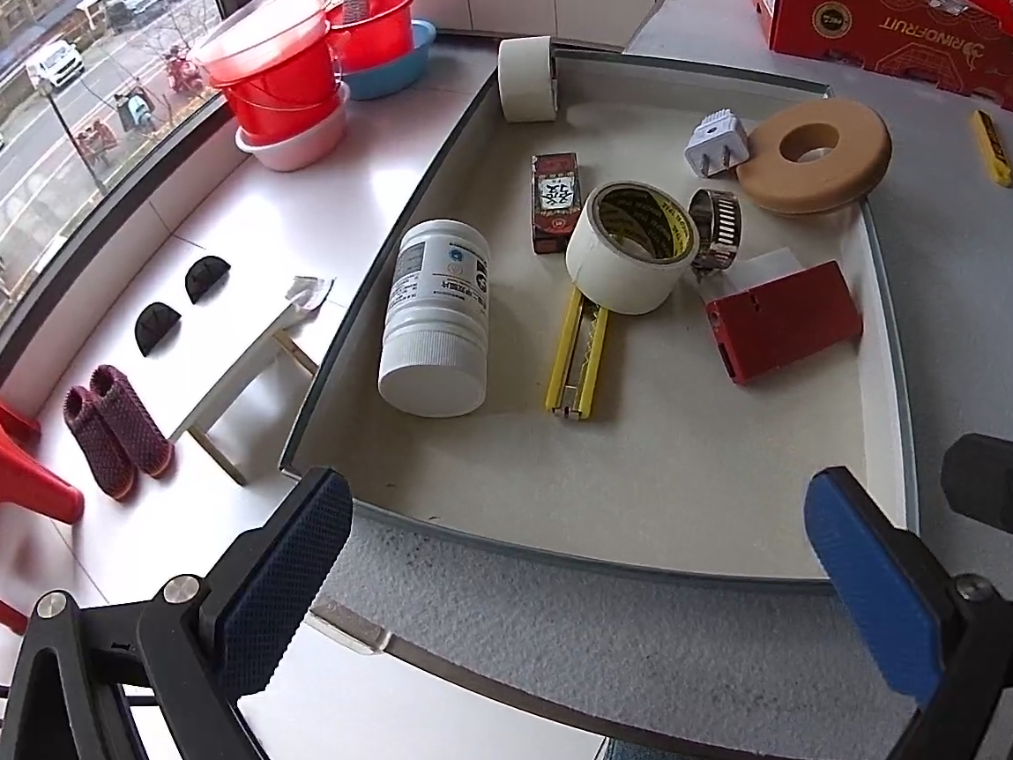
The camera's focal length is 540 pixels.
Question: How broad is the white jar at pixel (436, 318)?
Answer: 0.036 m

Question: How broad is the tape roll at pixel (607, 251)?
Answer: 0.043 m

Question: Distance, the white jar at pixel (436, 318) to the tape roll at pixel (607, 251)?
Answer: 0.065 m

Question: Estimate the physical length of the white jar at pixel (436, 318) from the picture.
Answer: 0.075 m

